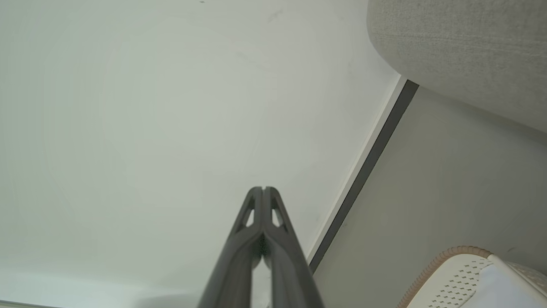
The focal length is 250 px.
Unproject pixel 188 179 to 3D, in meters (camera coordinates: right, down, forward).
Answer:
(-0.263, 0.076, 0.751)

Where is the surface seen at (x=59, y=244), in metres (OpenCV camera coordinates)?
(-0.760, 0.316, 0.806)

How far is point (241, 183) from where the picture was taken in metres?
0.78

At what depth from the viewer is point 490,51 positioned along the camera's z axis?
7.97 inches

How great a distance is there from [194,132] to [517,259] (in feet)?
2.41

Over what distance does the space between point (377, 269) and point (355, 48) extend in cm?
59.9

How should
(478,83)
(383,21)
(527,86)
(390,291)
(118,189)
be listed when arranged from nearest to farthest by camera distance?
(527,86) < (478,83) < (383,21) < (390,291) < (118,189)

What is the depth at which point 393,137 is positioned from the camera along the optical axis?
0.76m

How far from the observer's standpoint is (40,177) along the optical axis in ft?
2.27

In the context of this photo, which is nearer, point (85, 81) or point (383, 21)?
point (383, 21)

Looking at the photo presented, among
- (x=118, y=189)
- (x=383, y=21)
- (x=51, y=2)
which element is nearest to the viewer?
(x=383, y=21)

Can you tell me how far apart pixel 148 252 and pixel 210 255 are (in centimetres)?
22.3

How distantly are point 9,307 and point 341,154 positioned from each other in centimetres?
140.8

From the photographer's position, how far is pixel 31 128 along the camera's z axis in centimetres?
62.9

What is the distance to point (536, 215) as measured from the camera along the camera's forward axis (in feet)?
1.24

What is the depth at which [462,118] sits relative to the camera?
55.3 cm

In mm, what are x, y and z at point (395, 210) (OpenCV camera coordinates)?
(337, 157, 679)

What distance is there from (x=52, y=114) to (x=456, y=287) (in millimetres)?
973

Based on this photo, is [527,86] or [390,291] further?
[390,291]

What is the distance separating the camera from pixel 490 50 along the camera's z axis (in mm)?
202

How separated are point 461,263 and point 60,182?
39.32 inches

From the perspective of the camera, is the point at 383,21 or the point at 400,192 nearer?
the point at 383,21

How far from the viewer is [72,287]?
2.965 feet
